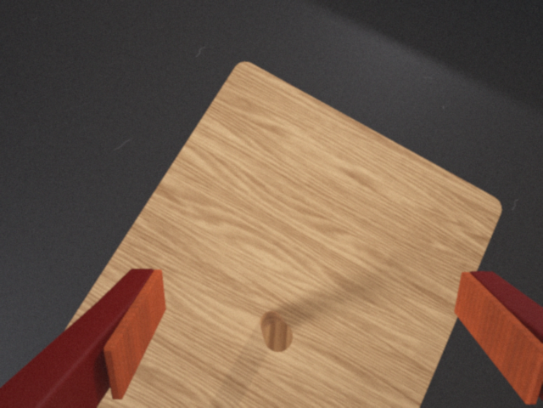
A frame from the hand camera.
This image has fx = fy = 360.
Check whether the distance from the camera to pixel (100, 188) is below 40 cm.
Yes.
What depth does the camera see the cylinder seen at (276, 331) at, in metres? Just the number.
0.240
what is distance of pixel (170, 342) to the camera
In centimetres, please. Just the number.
29.6
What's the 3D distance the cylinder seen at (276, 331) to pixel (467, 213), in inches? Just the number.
8.5
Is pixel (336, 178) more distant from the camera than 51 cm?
No.
